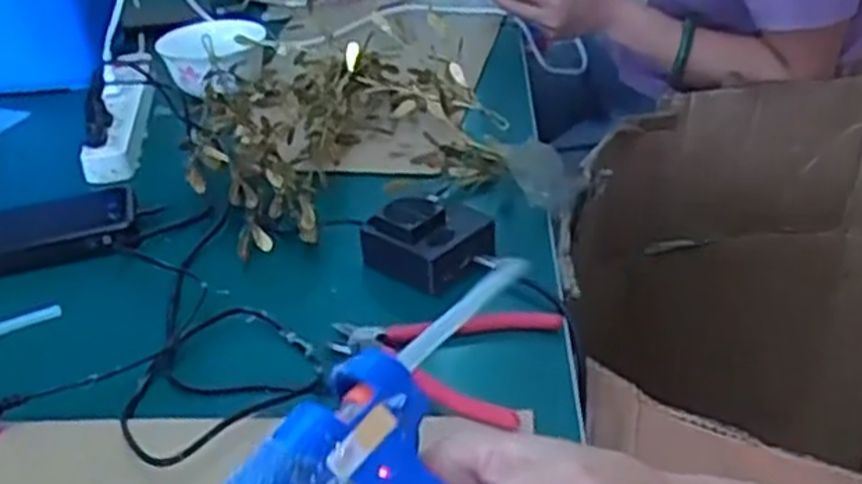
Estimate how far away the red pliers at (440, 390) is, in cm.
58.7
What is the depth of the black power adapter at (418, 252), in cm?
69.1
